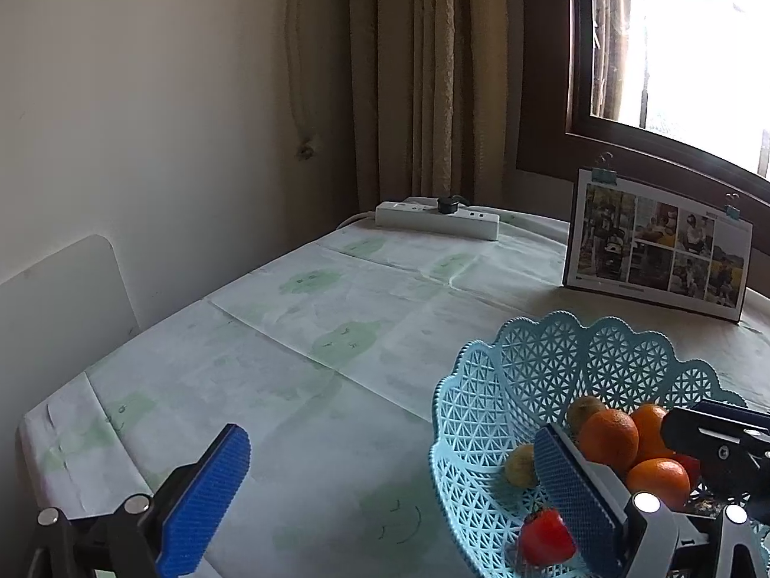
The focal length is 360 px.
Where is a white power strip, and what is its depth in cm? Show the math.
Pixel: (437, 218)
Edges: (375, 211), (499, 226)
Span in the image = √((499 − 375)² + (226 − 211)²) = 125 px
Real span ≈ 19.0 cm
Distance = focal length × real span / span in the image = 360 × 19.0 / 125 = 54.7 cm
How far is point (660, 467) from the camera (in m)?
0.144
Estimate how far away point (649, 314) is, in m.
0.344
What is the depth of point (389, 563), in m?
0.151
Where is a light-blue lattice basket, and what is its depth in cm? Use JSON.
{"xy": [469, 366], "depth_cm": 20.0}
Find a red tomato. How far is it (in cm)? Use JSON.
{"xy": [546, 537], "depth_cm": 13.6}
